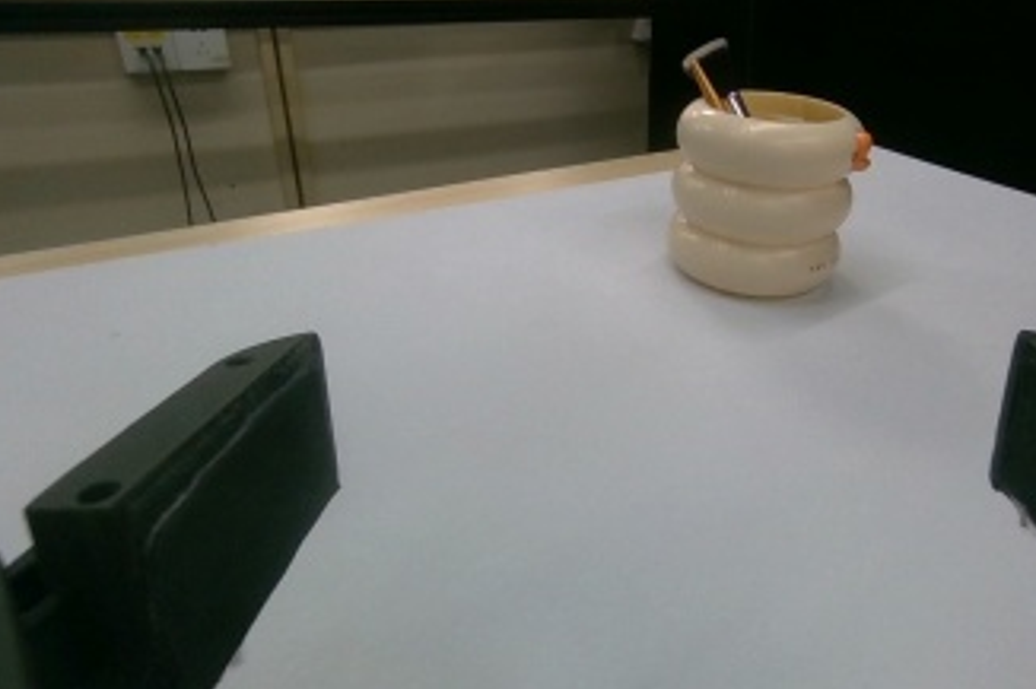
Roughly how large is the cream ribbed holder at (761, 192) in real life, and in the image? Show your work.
True span ≈ 9.4 cm
Edge pixels: (674, 188), (848, 199)
Apparent span = √((848 - 674)² + (199 - 188)²) = 174 px
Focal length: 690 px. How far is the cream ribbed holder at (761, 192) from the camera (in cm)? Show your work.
Depth = focal length · true span / apparent span = 690 · 9.4 / 174 = 37.3 cm
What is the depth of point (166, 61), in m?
1.274
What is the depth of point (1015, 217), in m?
0.532
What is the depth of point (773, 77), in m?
1.503
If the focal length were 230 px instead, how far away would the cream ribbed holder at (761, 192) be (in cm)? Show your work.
Depth = focal length · true span / apparent span = 230 · 9.4 / 174 = 12.4 cm
